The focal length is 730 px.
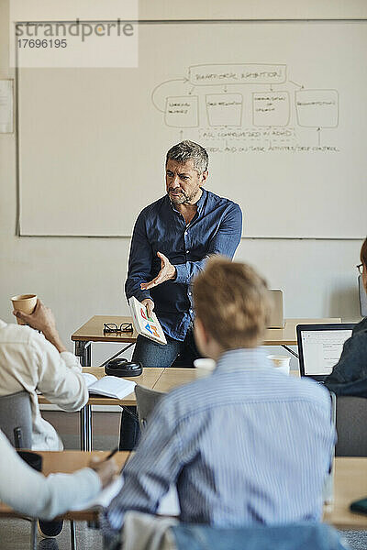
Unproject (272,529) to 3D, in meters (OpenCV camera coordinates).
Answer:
(0.15, 0.44, 1.26)

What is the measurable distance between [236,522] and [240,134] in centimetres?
386

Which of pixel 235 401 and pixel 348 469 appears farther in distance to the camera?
pixel 348 469

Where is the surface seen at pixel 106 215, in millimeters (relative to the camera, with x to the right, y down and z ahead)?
(-530, -410, 5082)

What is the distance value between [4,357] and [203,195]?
1874mm

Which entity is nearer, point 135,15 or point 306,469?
point 306,469

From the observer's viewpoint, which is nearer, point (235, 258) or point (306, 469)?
point (306, 469)

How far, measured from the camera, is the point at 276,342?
373 cm

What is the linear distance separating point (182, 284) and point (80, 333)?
0.67m

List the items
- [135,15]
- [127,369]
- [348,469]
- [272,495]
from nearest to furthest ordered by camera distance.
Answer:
[272,495]
[348,469]
[127,369]
[135,15]

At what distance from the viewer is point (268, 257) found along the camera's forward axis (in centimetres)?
504

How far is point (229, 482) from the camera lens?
1370 mm

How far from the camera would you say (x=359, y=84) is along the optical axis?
16.1 feet

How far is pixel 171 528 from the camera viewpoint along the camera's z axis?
1285mm

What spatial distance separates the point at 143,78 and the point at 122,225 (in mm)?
1014

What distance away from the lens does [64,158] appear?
5.08 metres

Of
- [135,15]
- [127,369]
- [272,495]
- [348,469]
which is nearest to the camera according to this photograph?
[272,495]

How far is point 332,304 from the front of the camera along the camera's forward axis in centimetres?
506

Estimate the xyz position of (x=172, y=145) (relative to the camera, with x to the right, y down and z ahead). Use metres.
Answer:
(-0.08, -0.89, 5.00)

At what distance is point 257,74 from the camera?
492 centimetres

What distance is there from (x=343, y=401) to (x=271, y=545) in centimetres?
99

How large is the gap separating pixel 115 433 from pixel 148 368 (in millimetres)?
1657

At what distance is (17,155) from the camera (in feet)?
16.8
